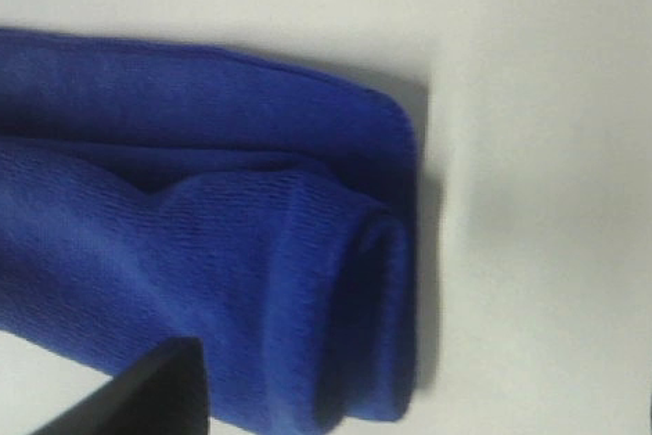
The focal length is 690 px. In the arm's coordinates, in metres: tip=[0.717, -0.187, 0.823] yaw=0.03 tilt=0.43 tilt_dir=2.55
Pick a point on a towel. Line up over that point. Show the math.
Towel: at (218, 196)
Spot straight below the gripper: (518, 282)
Gap right in the image ≈ -0.076 m
Gap up in the image ≈ 0.025 m
Image right, in the arm's axes = (cos(yaw), sin(yaw)) = (cos(0.03), sin(0.03)) = (1.000, 0.030)
Image up, in the arm's axes = (-sin(yaw), cos(yaw)) = (-0.030, 1.000)
Move = gap right × image right + gap up × image up = -0.076 × (1.000, 0.030) + 0.025 × (-0.030, 1.000) = (-0.077, 0.023) m
Goal = tip + move = (0.717, -0.187) + (-0.077, 0.023) = (0.640, -0.164) m
Distance to move = √((-0.077)² + 0.023²) = 0.080 m
Already lined up (within 0.02 m)? 0.080 ≥ 0.02, so no
